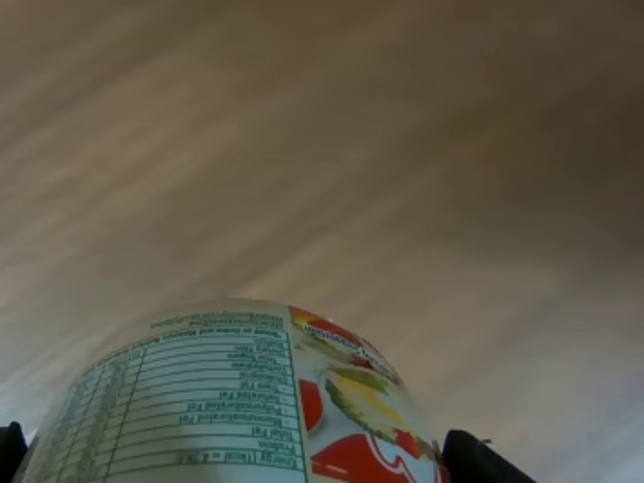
Depth of point (178,189) from the viewer in millimeters? Format: JSON
=> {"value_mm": 278}
Depth of point (332,443) from the viewer in millimeters? Format: JSON
=> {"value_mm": 67}
Depth of point (320,416) from the viewer in millimeters? Format: JSON
=> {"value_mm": 70}
Depth of point (216,316) from the viewer in millimeters? Format: JSON
=> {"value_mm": 86}
Depth of point (73,402) from the viewer in millimeters? Format: JSON
=> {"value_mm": 77}
